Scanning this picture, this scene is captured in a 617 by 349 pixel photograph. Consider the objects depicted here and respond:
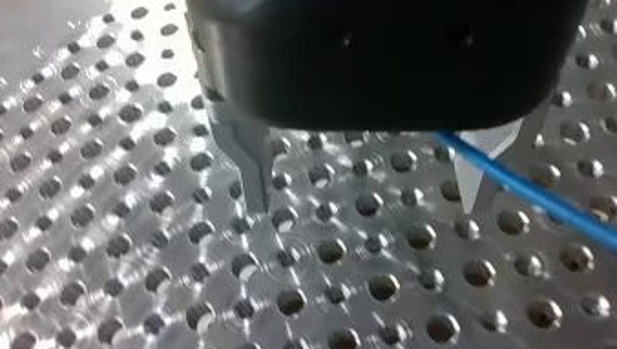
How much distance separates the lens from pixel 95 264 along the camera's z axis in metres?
0.189

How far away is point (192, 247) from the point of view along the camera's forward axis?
0.609 ft

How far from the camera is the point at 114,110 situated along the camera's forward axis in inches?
8.80

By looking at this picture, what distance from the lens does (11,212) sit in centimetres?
20.6

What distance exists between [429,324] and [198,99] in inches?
4.82

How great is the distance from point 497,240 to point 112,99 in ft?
0.515

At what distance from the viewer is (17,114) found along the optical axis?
0.231m

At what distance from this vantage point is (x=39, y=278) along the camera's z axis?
0.190 m

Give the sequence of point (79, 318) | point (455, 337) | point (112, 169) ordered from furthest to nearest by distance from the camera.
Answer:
point (112, 169) → point (79, 318) → point (455, 337)

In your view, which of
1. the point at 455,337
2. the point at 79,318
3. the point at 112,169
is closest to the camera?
the point at 455,337

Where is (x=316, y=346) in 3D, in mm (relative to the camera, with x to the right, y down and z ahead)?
(2, 50, 162)

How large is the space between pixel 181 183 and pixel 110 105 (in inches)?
2.07

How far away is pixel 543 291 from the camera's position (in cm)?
15.8

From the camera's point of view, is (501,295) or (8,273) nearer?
(501,295)

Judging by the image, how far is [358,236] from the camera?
0.177 m

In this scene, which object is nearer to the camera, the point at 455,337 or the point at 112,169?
the point at 455,337

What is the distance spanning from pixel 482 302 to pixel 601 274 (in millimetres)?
35

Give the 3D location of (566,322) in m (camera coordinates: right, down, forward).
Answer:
(0.072, 0.041, 0.153)

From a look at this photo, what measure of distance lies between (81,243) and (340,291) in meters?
0.092

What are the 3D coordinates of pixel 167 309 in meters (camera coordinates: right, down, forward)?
(-0.044, 0.042, 0.176)

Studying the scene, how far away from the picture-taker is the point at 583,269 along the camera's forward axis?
161mm

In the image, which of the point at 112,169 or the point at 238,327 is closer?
the point at 238,327

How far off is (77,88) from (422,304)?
6.48 inches
